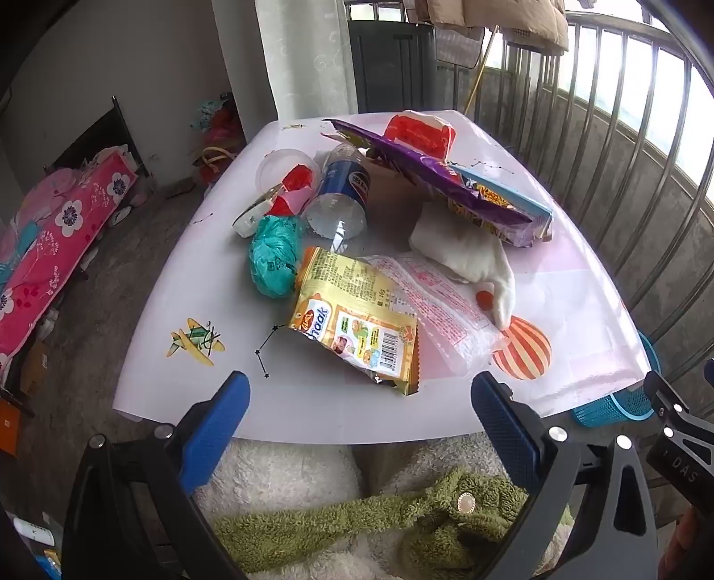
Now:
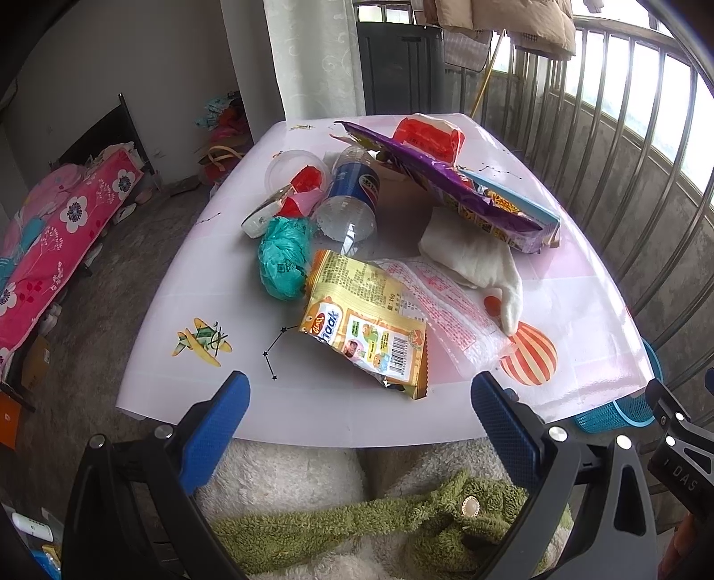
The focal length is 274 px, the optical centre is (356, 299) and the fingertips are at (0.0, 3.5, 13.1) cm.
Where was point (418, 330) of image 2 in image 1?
[408, 326]
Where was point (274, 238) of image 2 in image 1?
[265, 237]
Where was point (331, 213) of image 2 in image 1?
[321, 210]
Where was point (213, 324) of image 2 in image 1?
[206, 324]
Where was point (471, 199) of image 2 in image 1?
[460, 193]
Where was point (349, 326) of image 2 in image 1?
[338, 323]
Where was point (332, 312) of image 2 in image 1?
[321, 308]
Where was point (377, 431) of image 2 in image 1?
[369, 428]
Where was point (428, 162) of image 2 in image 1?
[416, 157]
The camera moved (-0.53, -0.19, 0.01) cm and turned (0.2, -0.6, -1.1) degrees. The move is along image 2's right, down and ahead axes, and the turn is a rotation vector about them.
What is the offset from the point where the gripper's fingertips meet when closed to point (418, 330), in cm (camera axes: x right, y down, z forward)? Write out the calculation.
Same point in image 1: (408, 326)
Lens distortion: small
Without the rotation = (408, 326) rotated by (-0.2, 0.6, 1.1) degrees = (410, 328)
Parallax in x = 410 - 418 = -8 px, too small to triangulate
Depth by eye ~ 19.7 cm
Right of the camera = (x - centre x) * depth / focal length = (418 - 356) * 19.7 / 274 = 4.5 cm
Down from the camera = (y - centre y) * depth / focal length = (330 - 299) * 19.7 / 274 = 2.2 cm
Offset = (right, down, depth) - fingertips = (4.5, 2.2, 19.7) - (0.0, 3.5, 13.1) = (4.5, -1.3, 6.6) cm
Between the fingers? no
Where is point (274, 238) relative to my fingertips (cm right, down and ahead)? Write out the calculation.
Same point in image 1: (265, 237)
Lens distortion: small
Without the rotation = (265, 237) rotated by (-0.2, 0.6, 1.1) degrees = (269, 237)
Parallax in x = 269 - 274 = -5 px, too small to triangulate
Depth by eye ~ 24.1 cm
Right of the camera ~ -7.6 cm
Down from the camera ~ -5.6 cm
Offset = (right, down, depth) - fingertips = (-7.6, -5.6, 24.1) - (0.0, 3.5, 13.1) = (-7.6, -9.1, 11.0) cm
Between the fingers? no
